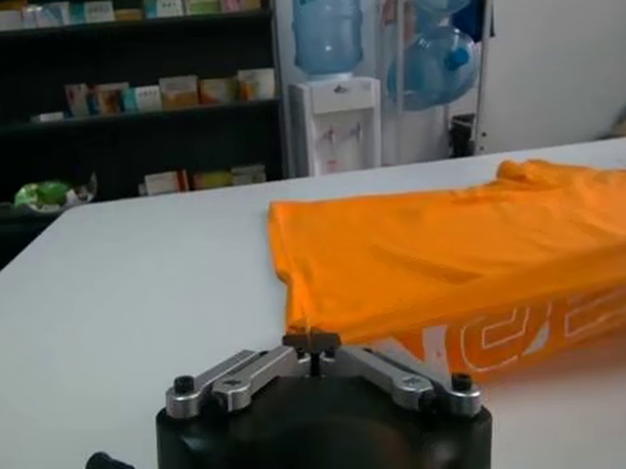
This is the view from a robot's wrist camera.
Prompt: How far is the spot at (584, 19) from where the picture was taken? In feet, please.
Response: 6.6 feet

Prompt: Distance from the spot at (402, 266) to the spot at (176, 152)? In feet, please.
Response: 5.3 feet

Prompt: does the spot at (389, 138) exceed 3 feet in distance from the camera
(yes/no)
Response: yes

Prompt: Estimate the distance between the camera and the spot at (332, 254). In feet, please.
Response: 1.4 feet

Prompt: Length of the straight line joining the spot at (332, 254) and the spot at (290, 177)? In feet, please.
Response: 4.9 feet

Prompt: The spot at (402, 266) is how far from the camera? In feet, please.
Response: 1.3 feet

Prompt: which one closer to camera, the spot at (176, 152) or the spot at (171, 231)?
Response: the spot at (171, 231)

